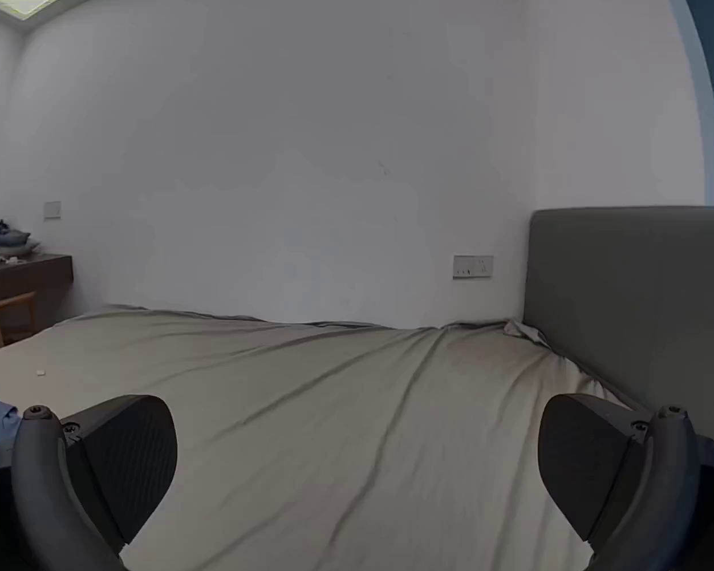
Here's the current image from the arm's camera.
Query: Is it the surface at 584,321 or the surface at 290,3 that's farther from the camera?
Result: My answer is the surface at 290,3.
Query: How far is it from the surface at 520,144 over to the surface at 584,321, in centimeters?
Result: I get 78.8 cm.
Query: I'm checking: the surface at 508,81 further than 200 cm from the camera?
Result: no
